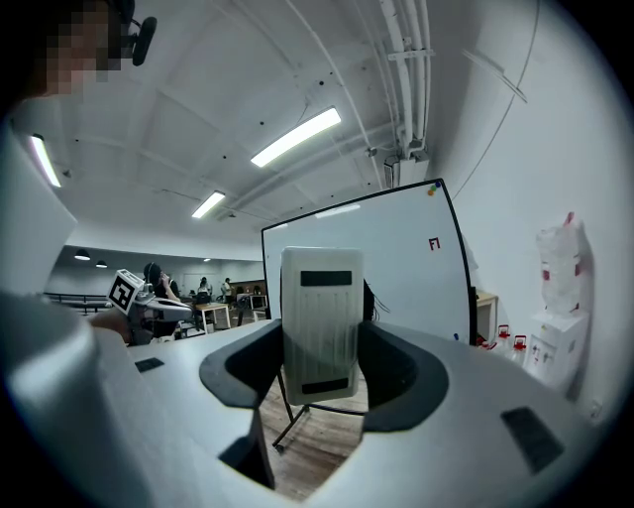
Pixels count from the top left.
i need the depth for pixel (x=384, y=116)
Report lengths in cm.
Pixel (x=384, y=116) is at a depth of 182.8 cm.
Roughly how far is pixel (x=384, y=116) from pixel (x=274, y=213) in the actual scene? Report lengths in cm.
Pixel (x=384, y=116) and pixel (x=274, y=213) sit about 427.9 cm from each other.
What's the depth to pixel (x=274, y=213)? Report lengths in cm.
In camera coordinates, pixel (x=274, y=213) has a depth of 509.8 cm.
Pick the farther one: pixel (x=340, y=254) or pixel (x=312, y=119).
Comparing pixel (x=340, y=254) with pixel (x=312, y=119), the object at greater depth is pixel (x=312, y=119).
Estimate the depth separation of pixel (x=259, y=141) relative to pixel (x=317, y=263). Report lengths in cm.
The extra depth of pixel (x=259, y=141) over pixel (x=317, y=263) is 218.9 cm.
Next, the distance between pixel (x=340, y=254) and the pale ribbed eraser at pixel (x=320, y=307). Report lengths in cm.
The real-world distance between pixel (x=340, y=254) and the pale ribbed eraser at pixel (x=320, y=307) is approximately 3.8 cm.
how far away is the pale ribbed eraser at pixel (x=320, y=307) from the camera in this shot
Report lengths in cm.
In this image, the depth of the pale ribbed eraser at pixel (x=320, y=307) is roughly 9.6 cm.
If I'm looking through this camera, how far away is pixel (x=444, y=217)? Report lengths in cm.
Looking through the camera, pixel (x=444, y=217) is about 62.1 cm away.
